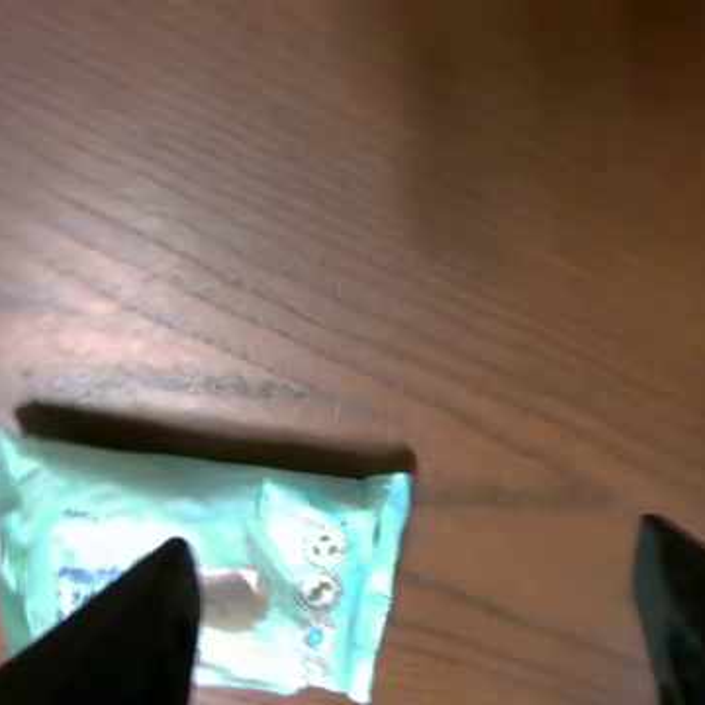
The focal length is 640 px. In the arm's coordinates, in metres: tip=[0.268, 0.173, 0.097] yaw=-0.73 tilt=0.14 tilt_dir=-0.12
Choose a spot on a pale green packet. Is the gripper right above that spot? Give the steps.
Pale green packet: pixel (93, 506)
Going straight down, the gripper lands at: (360, 343)
Offset right in the image ~ -0.078 m
Offset up in the image ~ -0.039 m
Image right, in the arm's axes = (cos(yaw), sin(yaw)) = (cos(-0.73), sin(-0.73)) = (0.745, -0.667)
Image up, in the arm's axes = (-sin(yaw), cos(yaw)) = (0.667, 0.745)
Move = offset right * image right + offset up * image up = -0.078 * (0.745, -0.667) + (-0.039) * (0.667, 0.745) = (-0.084, 0.023) m
Goal = tip + move = (0.268, 0.173) + (-0.084, 0.023) = (0.184, 0.196) m
Distance to move = sqrt((-0.084)**2 + 0.023**2) = 0.087 m
Lined up (within 0.02 m)? 0.087 >= 0.02, so no
